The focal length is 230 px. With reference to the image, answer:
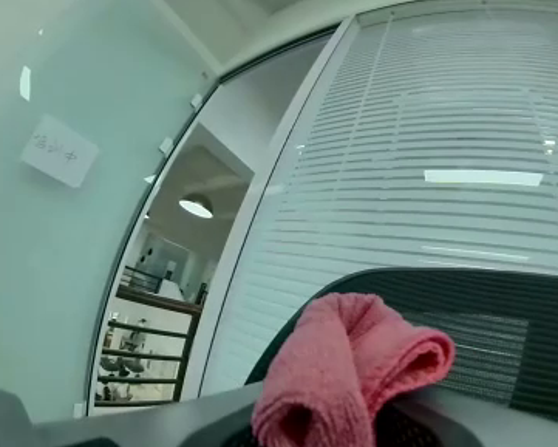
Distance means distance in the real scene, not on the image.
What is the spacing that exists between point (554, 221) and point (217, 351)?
23.51 inches

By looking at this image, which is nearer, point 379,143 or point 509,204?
point 509,204

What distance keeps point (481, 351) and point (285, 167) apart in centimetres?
50.3

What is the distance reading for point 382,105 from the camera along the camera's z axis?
0.487 m

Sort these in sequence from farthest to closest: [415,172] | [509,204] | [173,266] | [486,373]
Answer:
[173,266]
[415,172]
[509,204]
[486,373]

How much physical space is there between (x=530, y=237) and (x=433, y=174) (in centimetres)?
18.4

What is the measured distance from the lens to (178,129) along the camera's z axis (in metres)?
1.300

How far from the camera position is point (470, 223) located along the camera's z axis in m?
0.264

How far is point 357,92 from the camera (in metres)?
0.565

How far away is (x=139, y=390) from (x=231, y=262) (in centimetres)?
171.6

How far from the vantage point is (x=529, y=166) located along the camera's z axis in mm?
238

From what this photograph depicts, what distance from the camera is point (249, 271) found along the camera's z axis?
453mm

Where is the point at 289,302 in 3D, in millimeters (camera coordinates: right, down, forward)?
(15, 130, 375)

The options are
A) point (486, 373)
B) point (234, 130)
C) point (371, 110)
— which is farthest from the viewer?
point (234, 130)

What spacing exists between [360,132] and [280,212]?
246 millimetres

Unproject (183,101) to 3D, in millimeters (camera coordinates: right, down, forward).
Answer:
(-561, -696, 1304)

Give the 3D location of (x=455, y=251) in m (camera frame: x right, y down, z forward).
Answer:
(0.239, 0.032, 0.260)

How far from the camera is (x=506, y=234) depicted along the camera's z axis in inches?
8.85

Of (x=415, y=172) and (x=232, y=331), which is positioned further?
(x=232, y=331)

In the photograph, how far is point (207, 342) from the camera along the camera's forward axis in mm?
418

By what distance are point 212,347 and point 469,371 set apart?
0.428 meters

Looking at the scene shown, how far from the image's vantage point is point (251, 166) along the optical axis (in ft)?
6.303

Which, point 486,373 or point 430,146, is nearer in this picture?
point 486,373
